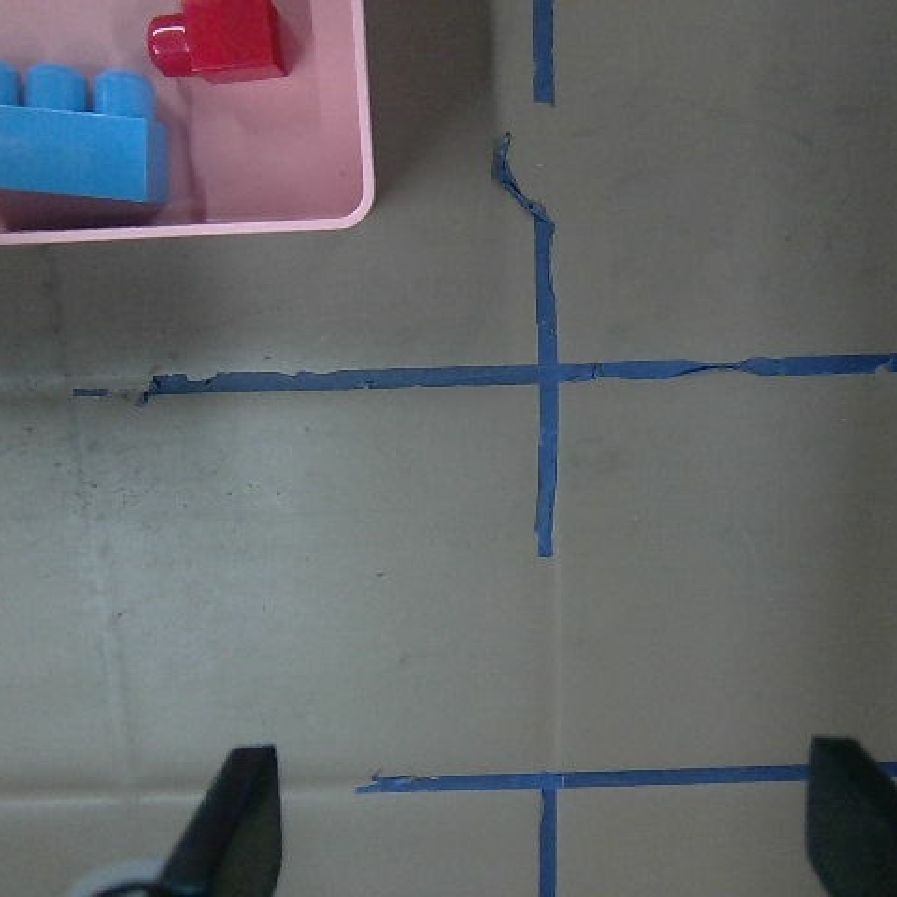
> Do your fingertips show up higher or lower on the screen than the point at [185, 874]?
higher
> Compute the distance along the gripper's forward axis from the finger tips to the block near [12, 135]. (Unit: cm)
25.8 centimeters
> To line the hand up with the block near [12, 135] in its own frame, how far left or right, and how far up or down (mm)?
225 millimeters left, then 174 millimeters up
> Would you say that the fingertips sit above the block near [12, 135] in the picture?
no
